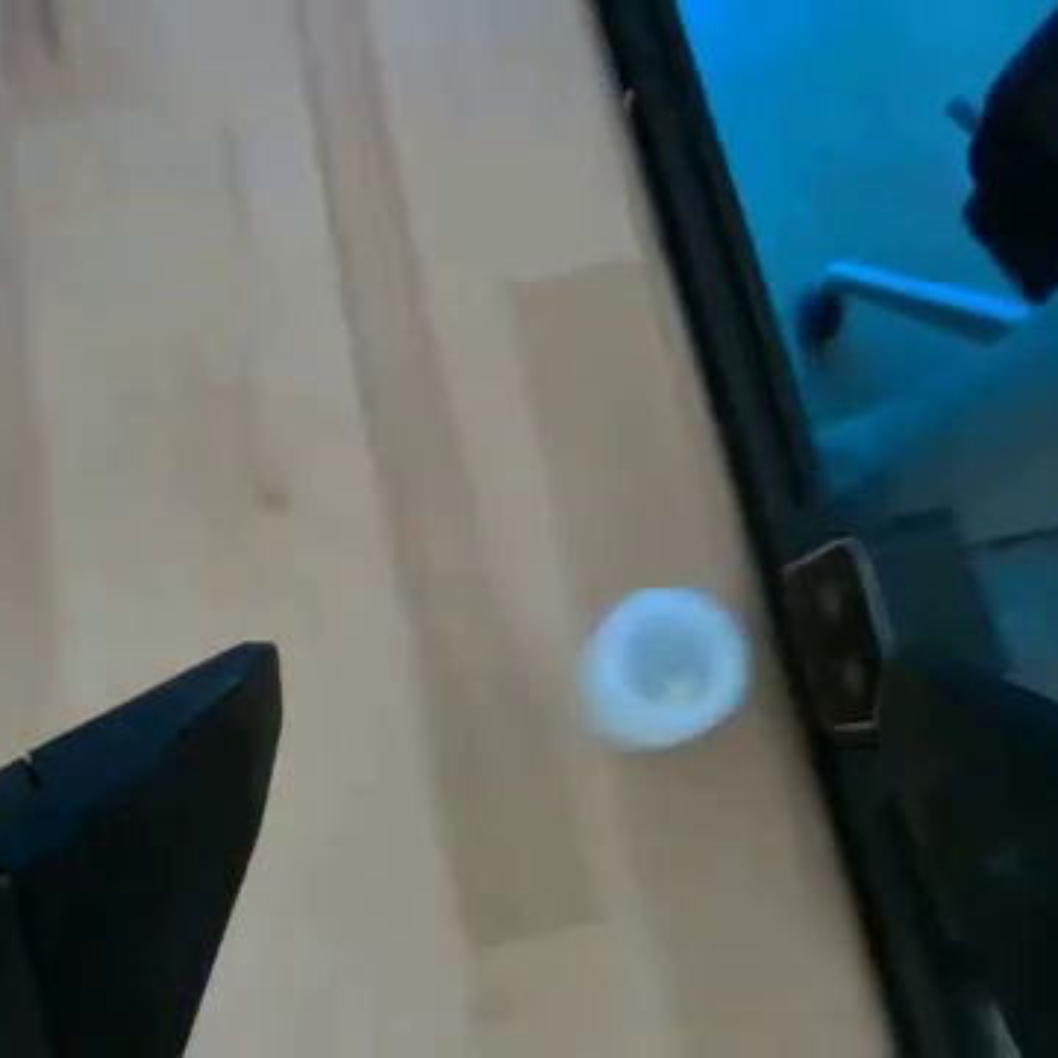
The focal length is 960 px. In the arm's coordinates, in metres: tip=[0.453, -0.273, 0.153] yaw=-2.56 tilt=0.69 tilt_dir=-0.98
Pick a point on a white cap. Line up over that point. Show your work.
White cap: at (668, 650)
Going straight down, the gripper lands at: (534, 800)
Gap right in the image ≈ 0.026 m
Gap up in the image ≈ 0.026 m
Image right, in the arm's axes = (cos(yaw), sin(yaw)) = (cos(-2.56), sin(-2.56)) = (-0.836, -0.549)
Image up, in the arm's axes = (-sin(yaw), cos(yaw)) = (0.549, -0.836)
Move = gap right · image right + gap up · image up = 0.026 · (-0.836, -0.549) + 0.026 · (0.549, -0.836) = (-0.007, -0.036) m
New position = tip + move = (0.453, -0.273) + (-0.007, -0.036) = (0.446, -0.309) m
Length of the move = √((-0.007)² + (-0.036)²) = 0.037 m
Already lined up (within 0.02 m)? 0.037 ≥ 0.02, so no
